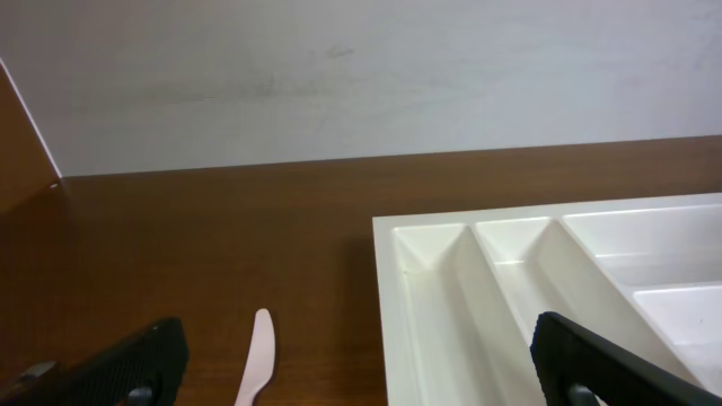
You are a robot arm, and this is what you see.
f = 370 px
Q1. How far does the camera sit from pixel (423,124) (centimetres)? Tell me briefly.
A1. The estimated depth of pixel (423,124) from the camera is 59.4 cm.

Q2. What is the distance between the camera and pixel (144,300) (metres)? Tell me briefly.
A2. In camera coordinates, pixel (144,300) has a depth of 0.359 m.

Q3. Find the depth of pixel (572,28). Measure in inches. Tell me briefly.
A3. The distance between the lens and pixel (572,28) is 20.6 in.

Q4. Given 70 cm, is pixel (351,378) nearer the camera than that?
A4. Yes

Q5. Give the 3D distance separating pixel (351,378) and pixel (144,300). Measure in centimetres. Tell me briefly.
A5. The distance from pixel (351,378) to pixel (144,300) is 22.7 cm.

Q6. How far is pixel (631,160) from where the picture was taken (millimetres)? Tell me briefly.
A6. Pixel (631,160) sits 542 mm from the camera.

